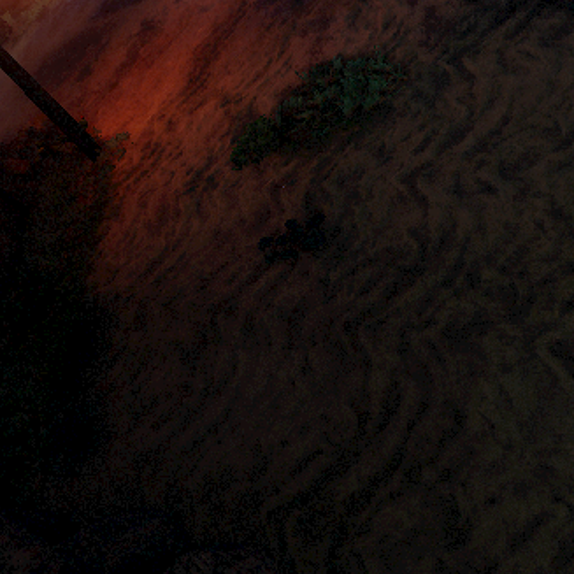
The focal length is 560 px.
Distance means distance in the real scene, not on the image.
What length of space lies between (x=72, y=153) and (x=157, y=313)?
13.4 ft

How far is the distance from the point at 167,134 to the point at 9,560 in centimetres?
558

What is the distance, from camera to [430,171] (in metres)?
4.56

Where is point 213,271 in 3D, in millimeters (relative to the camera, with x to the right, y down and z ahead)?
(-688, -132, 5236)

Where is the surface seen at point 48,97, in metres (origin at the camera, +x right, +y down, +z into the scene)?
(-3.05, -2.39, 7.33)

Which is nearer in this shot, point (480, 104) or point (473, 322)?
point (473, 322)

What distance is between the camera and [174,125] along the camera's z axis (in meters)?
7.40

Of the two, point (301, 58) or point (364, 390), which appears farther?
point (301, 58)

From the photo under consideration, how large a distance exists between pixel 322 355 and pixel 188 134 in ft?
13.3

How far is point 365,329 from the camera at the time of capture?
3.98m

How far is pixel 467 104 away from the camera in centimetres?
483

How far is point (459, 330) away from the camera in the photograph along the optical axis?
3.63 meters

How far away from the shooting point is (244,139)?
6.10 meters

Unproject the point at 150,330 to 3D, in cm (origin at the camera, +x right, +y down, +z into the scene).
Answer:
(-128, 42, 521)

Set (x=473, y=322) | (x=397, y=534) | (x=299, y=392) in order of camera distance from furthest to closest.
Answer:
(x=299, y=392), (x=473, y=322), (x=397, y=534)

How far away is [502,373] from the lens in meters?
3.31

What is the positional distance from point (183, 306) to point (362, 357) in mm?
1975

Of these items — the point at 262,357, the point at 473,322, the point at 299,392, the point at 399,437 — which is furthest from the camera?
the point at 262,357

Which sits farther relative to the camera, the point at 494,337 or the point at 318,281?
the point at 318,281

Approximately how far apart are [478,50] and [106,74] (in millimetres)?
6834

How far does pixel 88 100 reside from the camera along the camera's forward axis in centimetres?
952

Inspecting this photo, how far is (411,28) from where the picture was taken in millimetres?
5872

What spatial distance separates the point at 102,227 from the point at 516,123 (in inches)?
183
